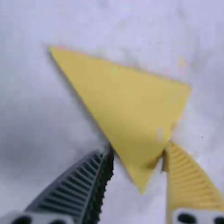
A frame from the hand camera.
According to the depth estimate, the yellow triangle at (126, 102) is 0.119 metres from the camera.
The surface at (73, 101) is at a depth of 0.123 metres.
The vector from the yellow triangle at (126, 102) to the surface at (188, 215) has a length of 0.063 metres.
